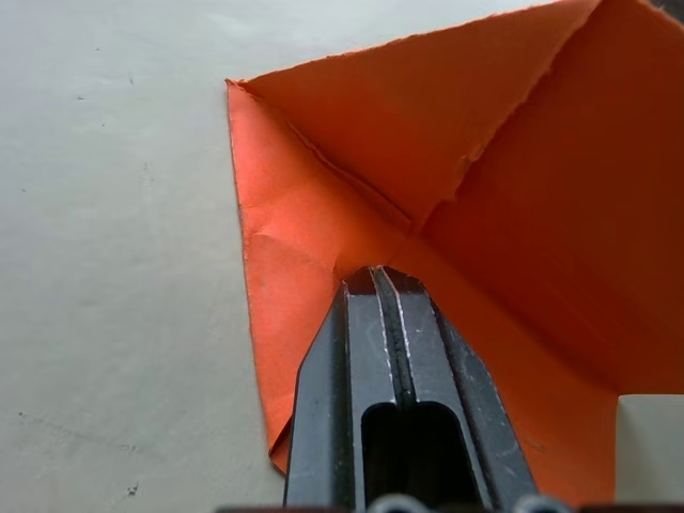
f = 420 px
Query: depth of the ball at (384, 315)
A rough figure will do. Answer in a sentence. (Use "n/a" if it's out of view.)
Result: n/a
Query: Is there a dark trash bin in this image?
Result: No
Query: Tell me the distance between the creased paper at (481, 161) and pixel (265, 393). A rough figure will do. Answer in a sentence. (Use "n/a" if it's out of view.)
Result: distance from the creased paper at (481, 161) to pixel (265, 393) is roughly 63 millimeters
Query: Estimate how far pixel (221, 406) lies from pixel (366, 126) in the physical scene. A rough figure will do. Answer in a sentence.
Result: The distance of pixel (366, 126) from pixel (221, 406) is about 67 millimeters.
